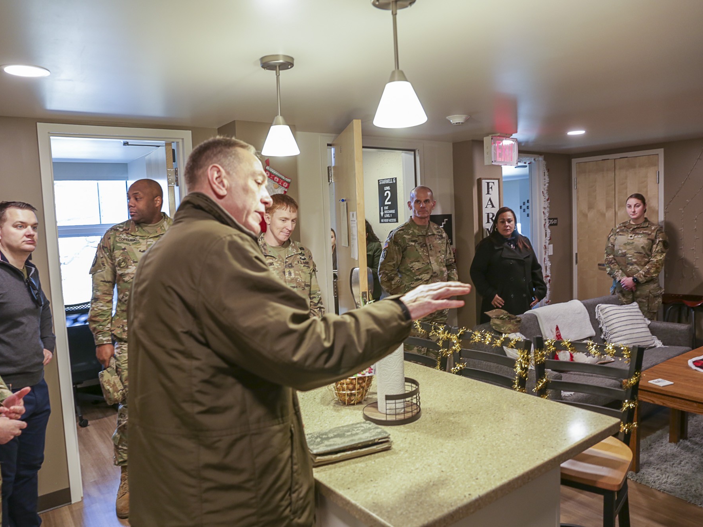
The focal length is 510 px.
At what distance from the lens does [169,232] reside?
1.08m

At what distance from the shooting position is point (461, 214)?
4.90m

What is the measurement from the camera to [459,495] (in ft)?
3.59

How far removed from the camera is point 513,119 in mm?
3750

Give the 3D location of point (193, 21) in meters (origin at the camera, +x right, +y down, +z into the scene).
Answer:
(-0.53, -0.81, 1.73)

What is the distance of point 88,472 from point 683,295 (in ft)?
19.0

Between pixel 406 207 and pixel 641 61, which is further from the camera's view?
pixel 406 207

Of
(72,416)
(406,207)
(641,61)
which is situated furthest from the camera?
(406,207)

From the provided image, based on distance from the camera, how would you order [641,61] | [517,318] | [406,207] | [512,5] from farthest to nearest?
1. [406,207]
2. [517,318]
3. [641,61]
4. [512,5]

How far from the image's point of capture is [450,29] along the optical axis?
1.89 m

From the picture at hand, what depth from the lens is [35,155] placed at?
9.94 ft

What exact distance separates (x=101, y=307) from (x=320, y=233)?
1615mm

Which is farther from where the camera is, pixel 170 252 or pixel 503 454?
pixel 503 454

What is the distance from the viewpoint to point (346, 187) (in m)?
3.20

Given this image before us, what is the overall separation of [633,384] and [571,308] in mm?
2425

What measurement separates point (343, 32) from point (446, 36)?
401 millimetres

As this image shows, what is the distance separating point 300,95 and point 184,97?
60 centimetres

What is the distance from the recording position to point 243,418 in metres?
1.01

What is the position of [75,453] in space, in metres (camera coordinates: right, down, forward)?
(-1.65, 1.14, 3.14)

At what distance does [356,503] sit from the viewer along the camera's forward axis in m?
1.09

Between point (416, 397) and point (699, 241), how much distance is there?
5298mm

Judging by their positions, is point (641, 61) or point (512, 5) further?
point (641, 61)

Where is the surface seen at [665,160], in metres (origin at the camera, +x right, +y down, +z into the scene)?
(3.50, -1.15, 5.61)
